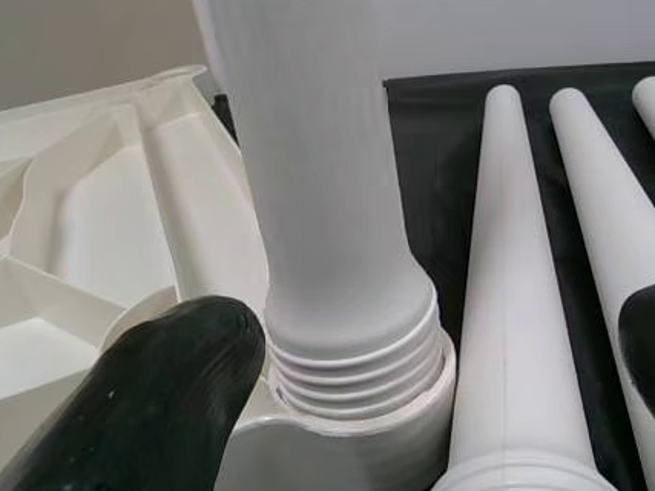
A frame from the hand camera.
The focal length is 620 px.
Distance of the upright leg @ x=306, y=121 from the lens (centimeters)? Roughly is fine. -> Roughly 13 cm from the viewpoint.
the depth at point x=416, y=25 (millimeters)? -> It's 550 mm away.
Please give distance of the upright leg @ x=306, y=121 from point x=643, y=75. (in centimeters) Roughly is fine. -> About 45 cm apart.
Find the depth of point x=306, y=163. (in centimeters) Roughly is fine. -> The camera is 14 cm from point x=306, y=163.
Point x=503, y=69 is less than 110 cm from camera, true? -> yes
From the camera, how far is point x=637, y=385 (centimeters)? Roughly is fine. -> About 9 cm.
